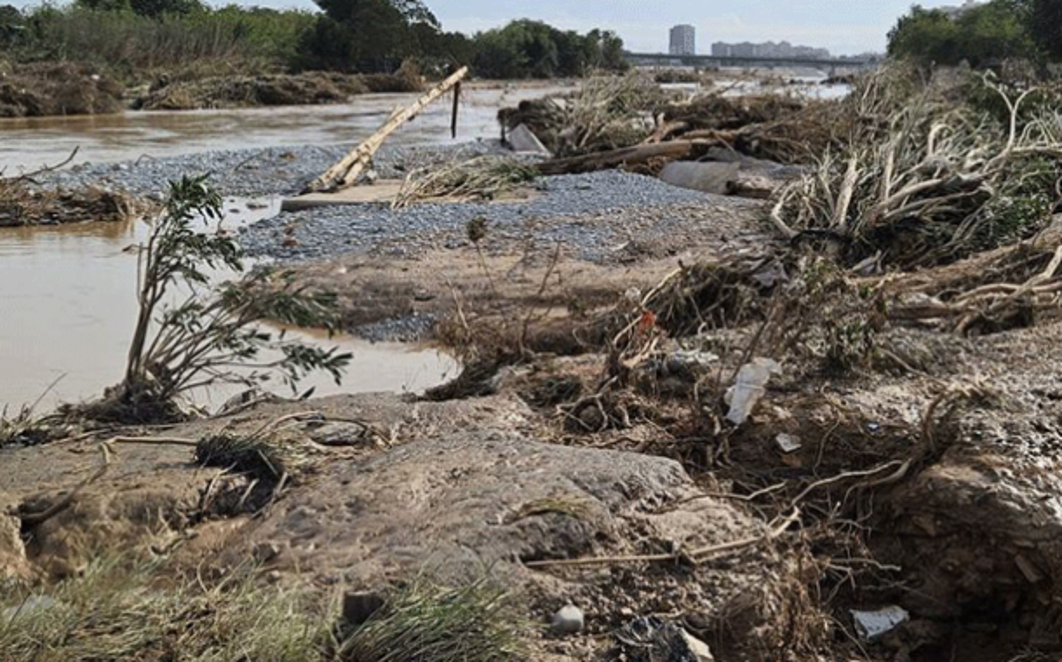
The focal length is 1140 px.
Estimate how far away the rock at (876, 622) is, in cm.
345.9
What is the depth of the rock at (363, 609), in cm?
283.4
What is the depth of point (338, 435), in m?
4.391
